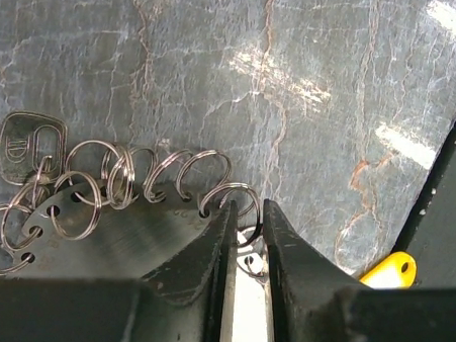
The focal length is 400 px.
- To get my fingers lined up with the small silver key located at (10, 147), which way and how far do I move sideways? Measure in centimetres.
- left 7.8 cm
